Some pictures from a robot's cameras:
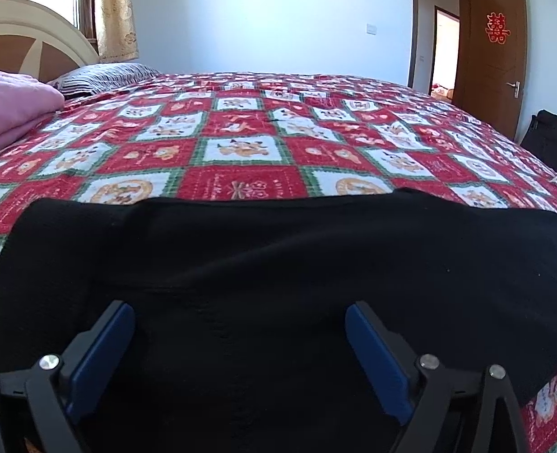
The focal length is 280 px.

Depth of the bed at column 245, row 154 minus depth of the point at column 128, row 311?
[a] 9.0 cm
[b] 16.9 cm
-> [b] 16.9 cm
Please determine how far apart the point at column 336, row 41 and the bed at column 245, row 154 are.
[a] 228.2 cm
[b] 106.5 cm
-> [a] 228.2 cm
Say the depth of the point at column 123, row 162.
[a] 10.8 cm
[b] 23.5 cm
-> [b] 23.5 cm
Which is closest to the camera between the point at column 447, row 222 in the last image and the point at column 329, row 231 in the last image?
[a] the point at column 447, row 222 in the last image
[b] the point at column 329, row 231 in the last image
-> [b] the point at column 329, row 231 in the last image
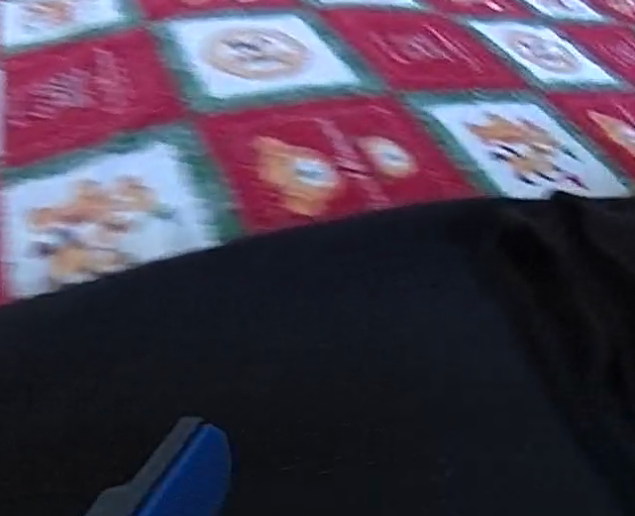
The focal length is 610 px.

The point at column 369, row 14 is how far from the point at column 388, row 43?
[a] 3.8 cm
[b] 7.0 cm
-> [a] 3.8 cm
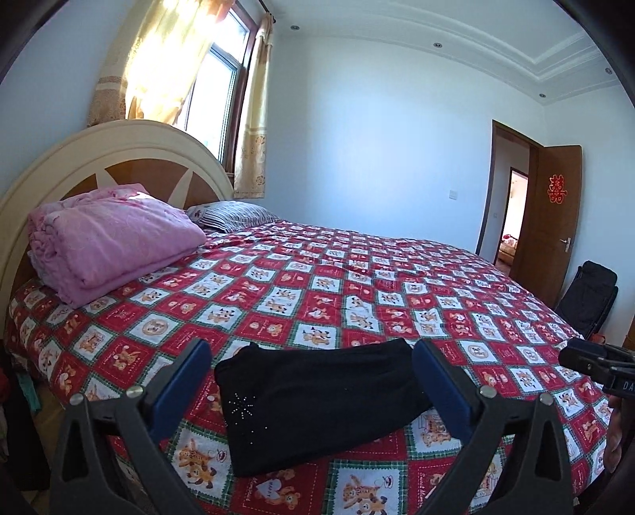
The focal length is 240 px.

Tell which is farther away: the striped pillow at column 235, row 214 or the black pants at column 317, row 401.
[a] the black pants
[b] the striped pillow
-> [b] the striped pillow
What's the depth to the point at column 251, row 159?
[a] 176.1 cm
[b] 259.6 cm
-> [a] 176.1 cm
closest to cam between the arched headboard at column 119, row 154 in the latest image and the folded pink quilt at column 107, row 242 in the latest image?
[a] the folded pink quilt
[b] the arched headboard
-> [a] the folded pink quilt
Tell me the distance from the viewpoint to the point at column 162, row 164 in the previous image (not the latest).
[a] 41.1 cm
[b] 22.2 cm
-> [b] 22.2 cm
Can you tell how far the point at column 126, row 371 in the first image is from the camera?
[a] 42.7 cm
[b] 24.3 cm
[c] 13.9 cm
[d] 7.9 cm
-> [d] 7.9 cm
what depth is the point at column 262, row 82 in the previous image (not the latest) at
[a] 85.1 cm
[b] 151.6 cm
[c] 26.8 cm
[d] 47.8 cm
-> [c] 26.8 cm
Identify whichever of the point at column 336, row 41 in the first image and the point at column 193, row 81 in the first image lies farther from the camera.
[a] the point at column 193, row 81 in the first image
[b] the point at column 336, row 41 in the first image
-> [b] the point at column 336, row 41 in the first image
